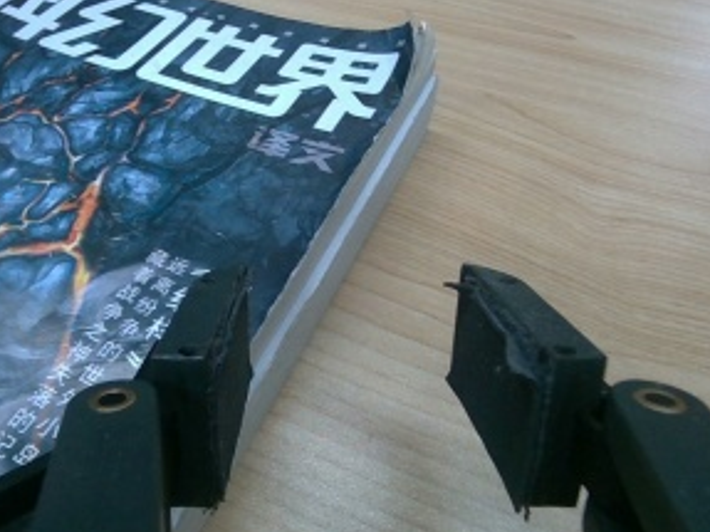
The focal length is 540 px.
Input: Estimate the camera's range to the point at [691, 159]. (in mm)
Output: about 202 mm
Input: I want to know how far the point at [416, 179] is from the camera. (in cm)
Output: about 18.8 cm
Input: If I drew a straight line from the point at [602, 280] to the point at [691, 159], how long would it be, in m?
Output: about 0.071 m
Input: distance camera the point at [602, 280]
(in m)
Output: about 0.167 m
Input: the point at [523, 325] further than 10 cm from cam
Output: no
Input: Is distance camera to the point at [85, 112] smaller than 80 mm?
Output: no
